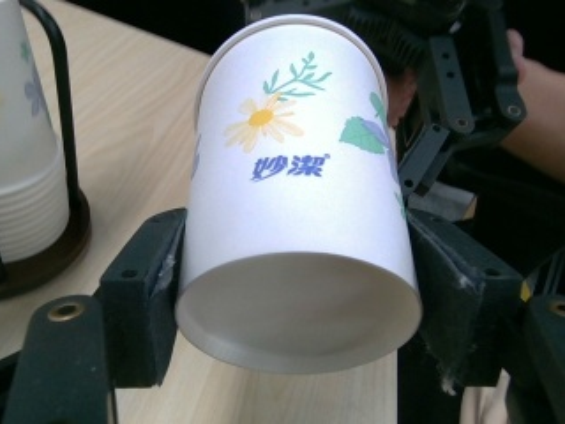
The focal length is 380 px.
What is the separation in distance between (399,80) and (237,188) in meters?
0.14

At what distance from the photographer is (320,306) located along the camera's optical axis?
7.7 cm

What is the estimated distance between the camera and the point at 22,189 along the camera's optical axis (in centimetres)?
17.7

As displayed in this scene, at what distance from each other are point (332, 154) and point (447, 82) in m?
0.10

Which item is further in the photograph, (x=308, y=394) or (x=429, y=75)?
(x=308, y=394)

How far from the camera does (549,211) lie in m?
0.37

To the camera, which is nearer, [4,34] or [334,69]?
[334,69]

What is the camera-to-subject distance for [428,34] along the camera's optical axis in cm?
17.1

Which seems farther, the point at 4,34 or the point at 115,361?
the point at 4,34

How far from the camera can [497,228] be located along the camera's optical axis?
0.43m

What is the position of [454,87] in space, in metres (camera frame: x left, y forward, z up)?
(-0.068, 0.157, 0.050)

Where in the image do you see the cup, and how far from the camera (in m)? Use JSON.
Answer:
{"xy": [297, 177], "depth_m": 0.074}

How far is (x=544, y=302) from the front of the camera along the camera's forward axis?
67 millimetres

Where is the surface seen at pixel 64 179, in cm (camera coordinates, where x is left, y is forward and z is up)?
(12.6, 21.2, 1.9)

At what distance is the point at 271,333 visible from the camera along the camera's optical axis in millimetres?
84

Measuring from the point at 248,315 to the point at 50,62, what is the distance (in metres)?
0.41

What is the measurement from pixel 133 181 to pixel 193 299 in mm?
241

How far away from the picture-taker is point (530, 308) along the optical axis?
66 mm
